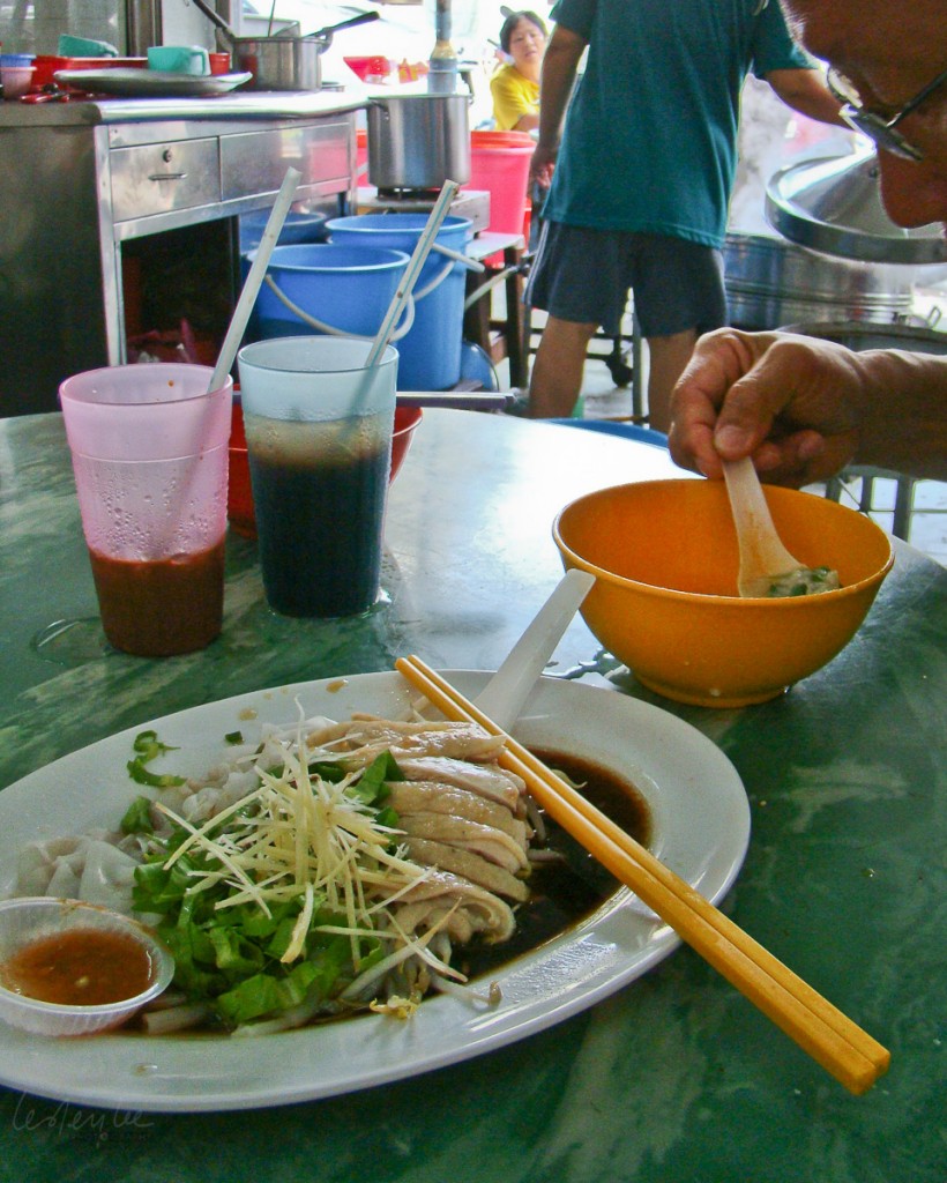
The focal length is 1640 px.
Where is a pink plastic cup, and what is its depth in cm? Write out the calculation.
Position in the image: (151, 500)
Endpoints: (140, 365), (165, 654)
Size in the image = sqrt((165 - 140)^2 + (654 - 365)^2) = 290 px
True size ≈ 14.0 cm
Depth = focal length * true size / size in the image = 1640 * 14.0 / 290 = 79.2 cm
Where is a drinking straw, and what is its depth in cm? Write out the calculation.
Position in the image: (253, 280)
Endpoints: (213, 388), (293, 168)
Size in the image = sqrt((293 - 213)^2 + (388 - 168)^2) = 234 px
True size ≈ 10.8 cm
Depth = focal length * true size / size in the image = 1640 * 10.8 / 234 = 75.7 cm
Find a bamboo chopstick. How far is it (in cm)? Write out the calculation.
Position in the image: (683, 905)
Endpoints: (399, 660), (874, 1079)
Size in the image = sqrt((874 - 399)^2 + (1079 - 660)^2) = 633 px
True size ≈ 22.2 cm
Depth = focal length * true size / size in the image = 1640 * 22.2 / 633 = 57.5 cm
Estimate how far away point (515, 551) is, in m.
0.94
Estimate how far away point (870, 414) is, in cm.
98.4
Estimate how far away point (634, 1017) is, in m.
0.59
